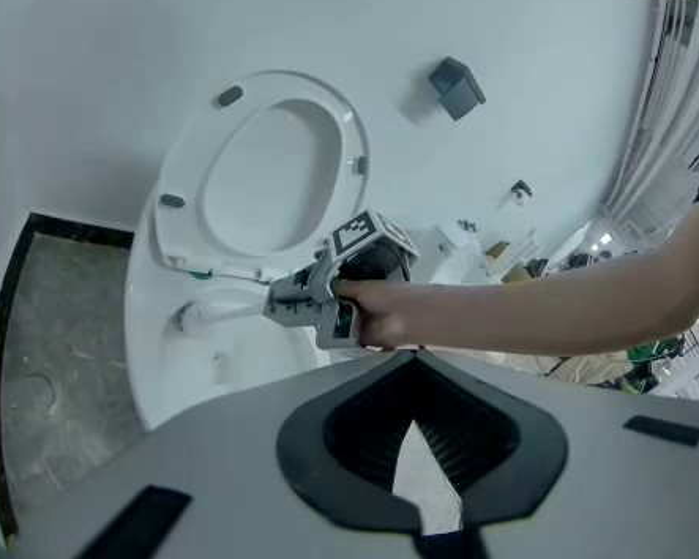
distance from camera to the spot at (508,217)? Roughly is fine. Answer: 1.67 m
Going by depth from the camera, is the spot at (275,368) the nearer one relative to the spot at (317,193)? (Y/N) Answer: N
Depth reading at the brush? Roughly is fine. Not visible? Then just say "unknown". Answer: 0.55 m
